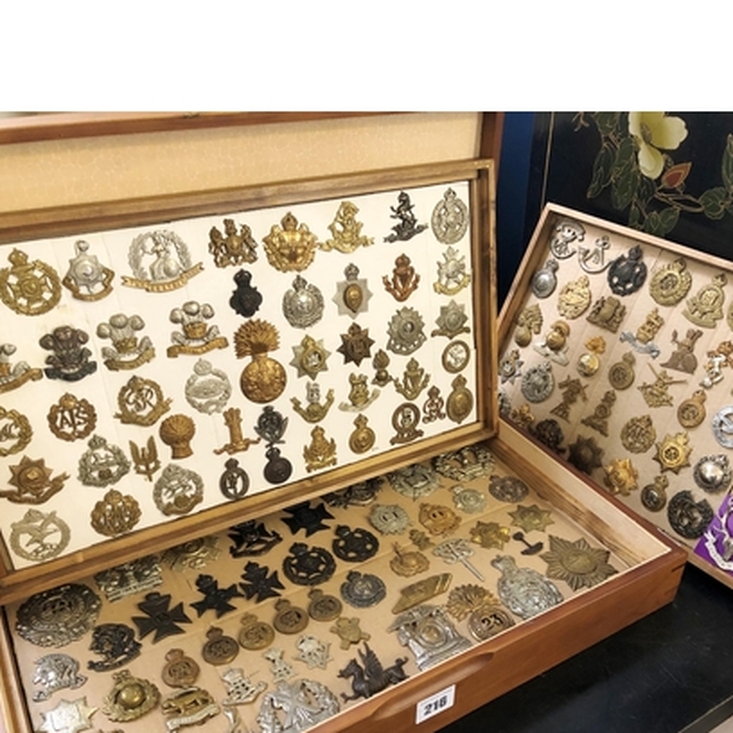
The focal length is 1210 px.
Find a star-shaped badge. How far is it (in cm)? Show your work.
Position in the image: (67, 719)
Edges: (36, 732), (97, 708)
Apparent size = √((97 - 36)² + (732 - 708)²) = 66 px
True size ≈ 4.2 cm
Distance from the camera = focal length × true size / apparent size = 1210 × 4.2 / 66 = 77.0 cm
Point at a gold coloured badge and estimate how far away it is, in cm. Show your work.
Position in the image: (261, 363)
Edges: (254, 318), (264, 401)
Apparent size = √((264 - 254)² + (401 - 318)²) = 84 px
True size ≈ 6.0 cm
Distance from the camera = focal length × true size / apparent size = 1210 × 6.0 / 84 = 86.4 cm
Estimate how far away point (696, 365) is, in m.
0.965
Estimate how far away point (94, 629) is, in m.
0.838
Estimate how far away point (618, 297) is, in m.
1.020
